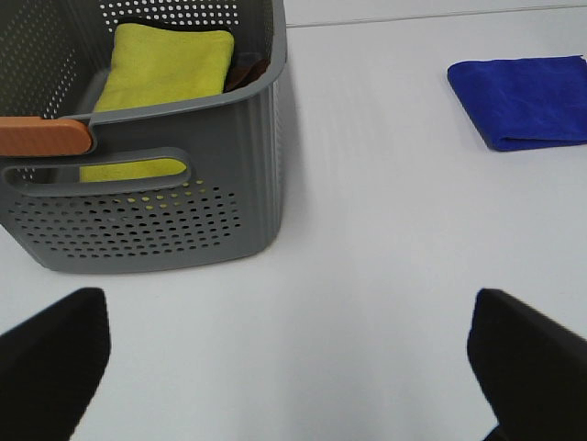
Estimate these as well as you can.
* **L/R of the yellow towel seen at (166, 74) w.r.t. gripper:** Left.
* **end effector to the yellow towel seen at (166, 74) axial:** 16.4 in.
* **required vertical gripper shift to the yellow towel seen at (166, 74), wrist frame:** Up by 0.9 in.
